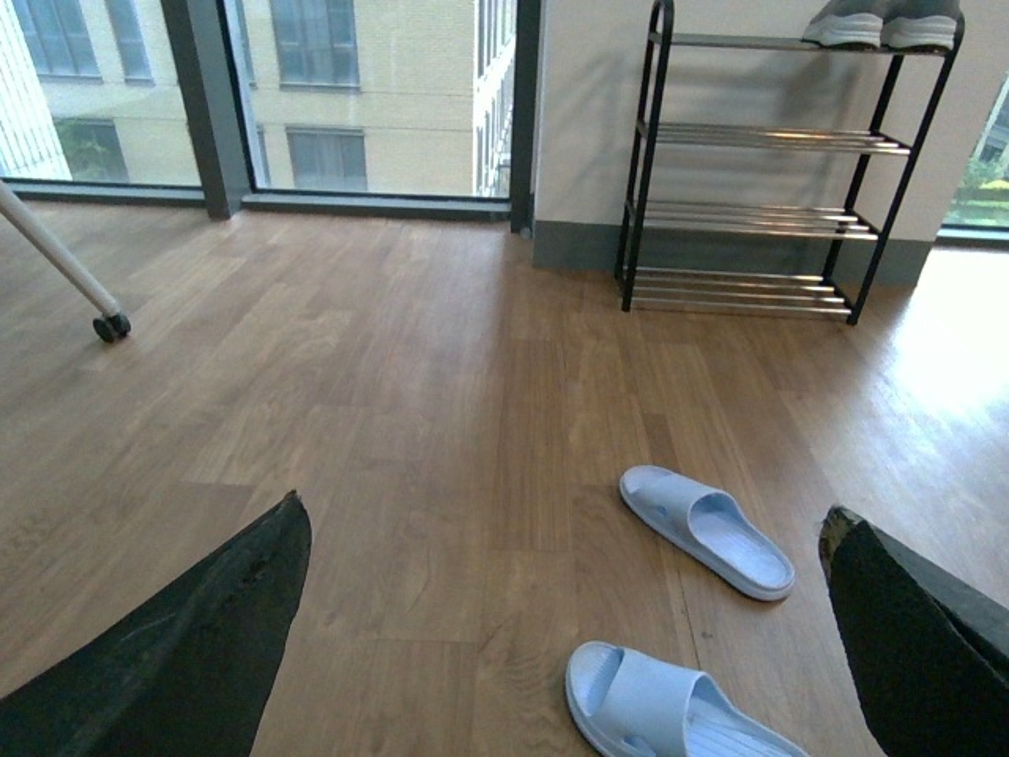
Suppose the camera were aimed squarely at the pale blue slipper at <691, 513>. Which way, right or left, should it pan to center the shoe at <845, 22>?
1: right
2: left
1: right
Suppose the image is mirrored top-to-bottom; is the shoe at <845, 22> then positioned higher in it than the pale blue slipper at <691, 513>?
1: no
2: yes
1: no
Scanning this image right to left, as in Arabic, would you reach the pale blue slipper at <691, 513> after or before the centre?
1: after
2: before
2: before
